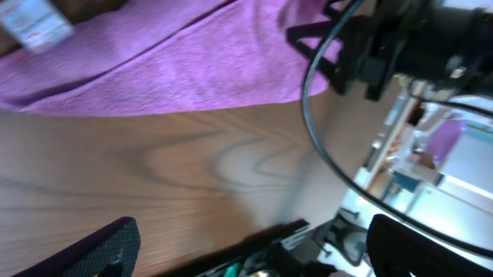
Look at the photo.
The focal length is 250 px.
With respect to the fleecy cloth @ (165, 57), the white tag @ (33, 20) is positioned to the left in the frame.
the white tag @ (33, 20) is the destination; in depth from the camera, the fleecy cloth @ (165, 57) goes closer
